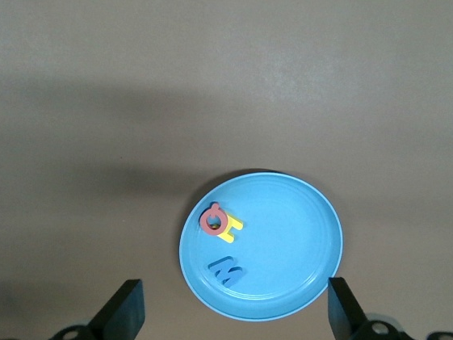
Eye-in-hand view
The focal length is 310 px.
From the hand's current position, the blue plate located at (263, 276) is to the right.
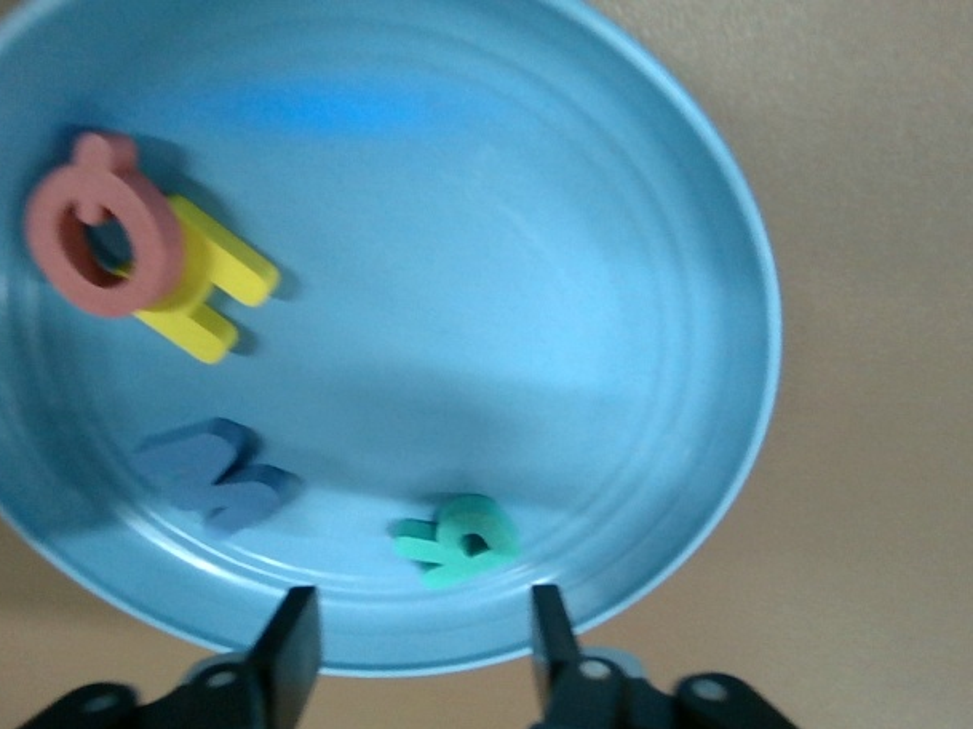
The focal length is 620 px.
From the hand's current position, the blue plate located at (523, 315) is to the right.
